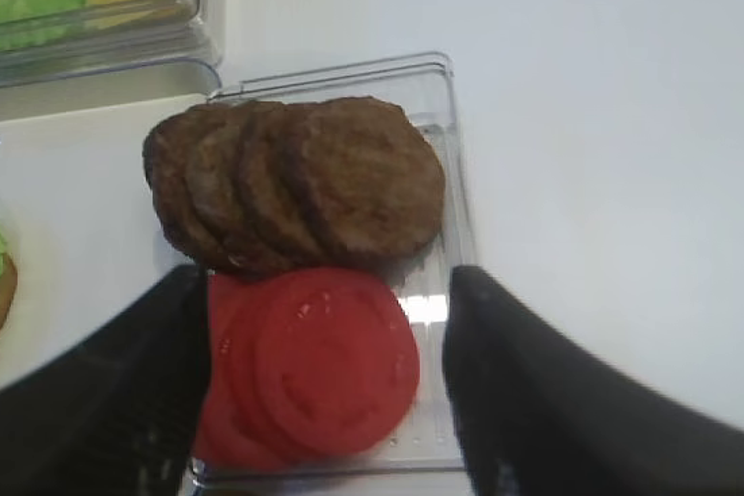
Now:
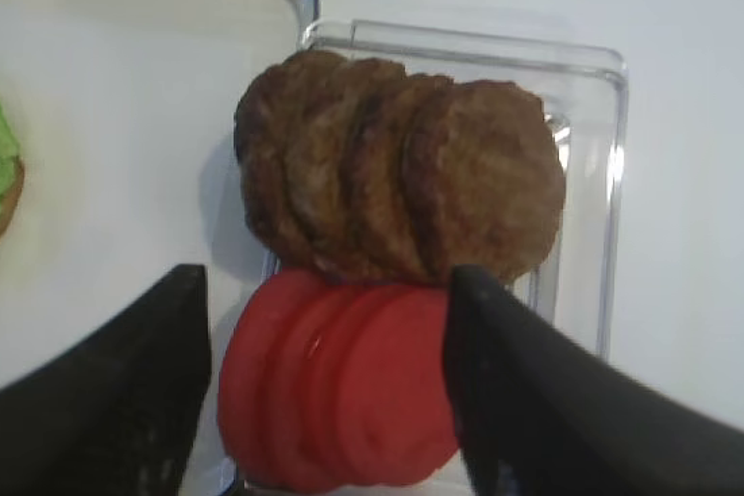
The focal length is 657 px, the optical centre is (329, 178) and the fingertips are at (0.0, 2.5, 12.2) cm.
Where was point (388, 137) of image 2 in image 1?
[264, 145]
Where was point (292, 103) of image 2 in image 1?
[187, 137]
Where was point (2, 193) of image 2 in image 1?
out of view
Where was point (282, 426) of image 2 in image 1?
[217, 403]
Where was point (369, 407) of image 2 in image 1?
[293, 375]
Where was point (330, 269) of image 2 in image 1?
[242, 264]
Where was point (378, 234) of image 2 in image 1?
[268, 219]
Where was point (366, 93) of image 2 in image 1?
[248, 122]
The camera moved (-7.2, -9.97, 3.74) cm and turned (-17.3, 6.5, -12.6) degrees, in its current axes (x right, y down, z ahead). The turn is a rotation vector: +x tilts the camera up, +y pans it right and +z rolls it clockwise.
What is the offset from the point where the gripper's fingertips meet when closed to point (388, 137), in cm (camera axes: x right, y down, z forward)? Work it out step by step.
Match in image 1: (264, 145)
Lens distortion: small
Without the rotation = (264, 145) rotated by (17.3, -6.5, 12.6) degrees = (213, -88)
Disparity in y = -88 - 137 = -225 px
Pixels from centre = -88 - 178 = -266 px
Depth = (focal length × move down - pixels from centre × move ahead) / disparity = (657 × (-9.97) - (-266) × 3.74) / (-225) = (-6550.29 - (-994.84)) / (-225) = -5555.45 / (-225) = 24.7 cm
Right of the camera = (x - centre x) × depth / focal length = (388 - 329) × 24.7 / 657 = 2.2 cm
Down from the camera = (y - centre y) × depth / focal length = (137 - 178) × 24.7 / 657 = -1.5 cm
From the fingertips = (right, down, depth) - fingertips = (2.2, -1.5, 24.7) - (0.0, 2.5, 12.2) = (2.2, -4.0, 12.5) cm
Is that point where the fingertips would close? no
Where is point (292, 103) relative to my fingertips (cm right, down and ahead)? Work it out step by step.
Match in image 1: (187, 137)
Lens distortion: small
Without the rotation = (187, 137) rotated by (17.3, -6.5, 12.6) degrees = (130, -119)
Disparity in y = -119 - 103 = -222 px
Pixels from centre = -119 - 178 = -297 px
Depth = (focal length × move down - pixels from centre × move ahead) / disparity = (657 × (-9.97) - (-297) × 3.74) / (-222) = (-6550.29 - (-1110.78)) / (-222) = -5439.51 / (-222) = 24.5 cm
Right of the camera = (x - centre x) × depth / focal length = (292 - 329) × 24.5 / 657 = -1.4 cm
Down from the camera = (y - centre y) × depth / focal length = (103 - 178) × 24.5 / 657 = -2.8 cm
From the fingertips = (right, down, depth) - fingertips = (-1.4, -2.8, 24.5) - (0.0, 2.5, 12.2) = (-1.4, -5.3, 12.3) cm
Is that point where the fingertips would close? no
